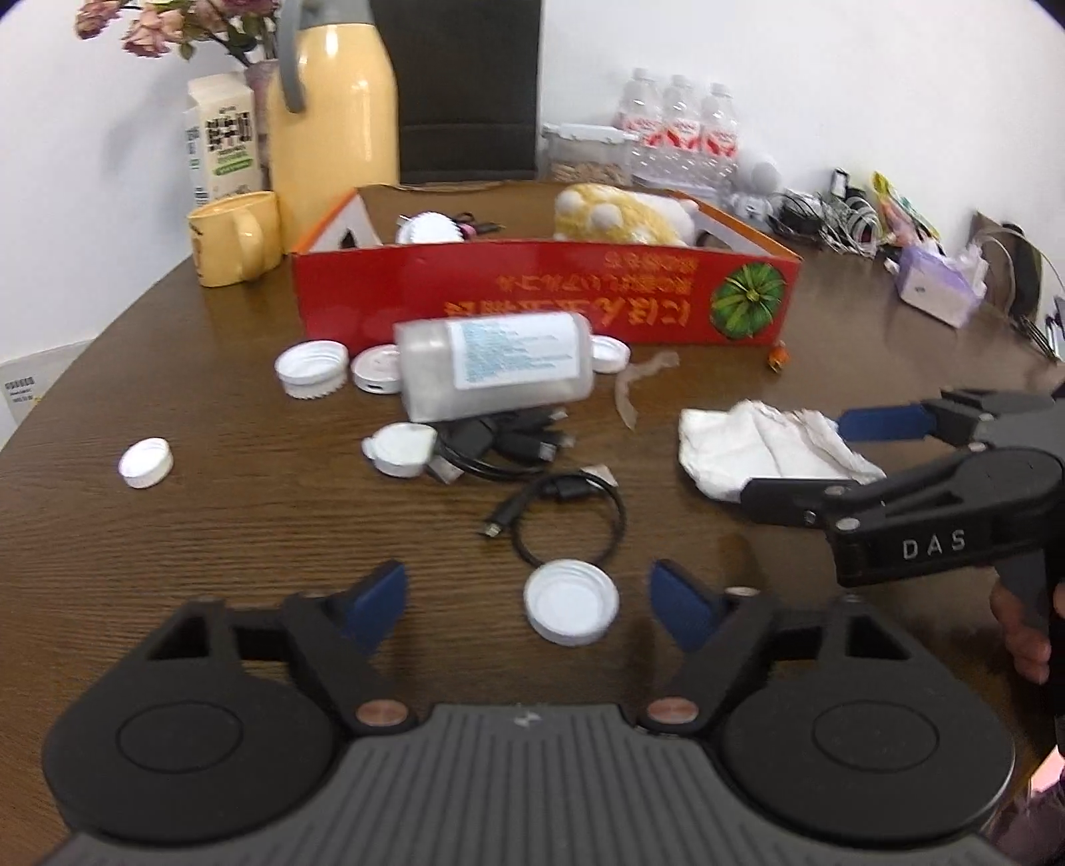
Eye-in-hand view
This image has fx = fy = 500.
the yellow-white plush toy depth estimate	29.4 cm
object width the small white cap at <571, 599>	3.1 cm
the small white cap at <571, 599> or the red cardboard box farther away	The red cardboard box
